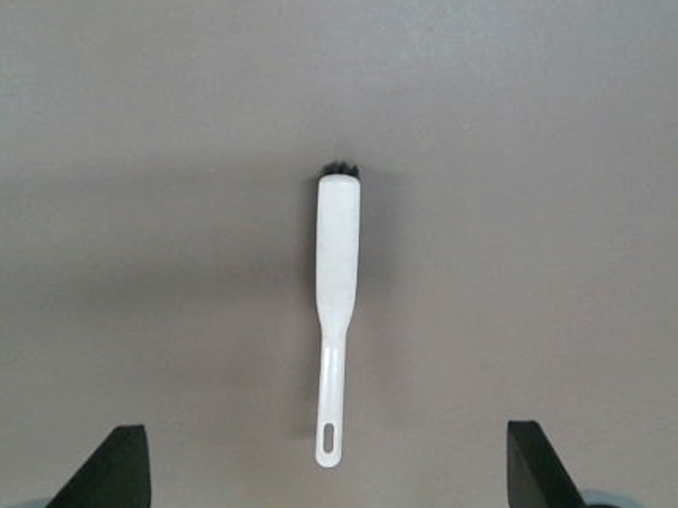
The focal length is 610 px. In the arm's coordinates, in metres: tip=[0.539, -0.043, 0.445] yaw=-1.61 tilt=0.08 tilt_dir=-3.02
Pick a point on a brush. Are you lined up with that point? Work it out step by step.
Brush: pixel (339, 208)
Where the gripper would land: (346, 190)
Error right in the picture ≈ -0.007 m
Error up in the picture ≈ -0.016 m
Picture right, in the arm's axes = (cos(yaw), sin(yaw)) = (cos(-1.61), sin(-1.61)) = (-0.039, -0.999)
Picture up, in the arm's axes = (-sin(yaw), cos(yaw)) = (0.999, -0.039)
Move = error right × picture right + error up × picture up = -0.007 × (-0.039, -0.999) + (-0.016) × (0.999, -0.039) = (-0.016, 0.008) m
Target = tip + move = (0.539, -0.043) + (-0.016, 0.008) = (0.523, -0.035) m
Length of the move = √((-0.016)² + 0.008²) = 0.018 m
Lined up (within 0.02 m)? 0.018 < 0.02, so yes
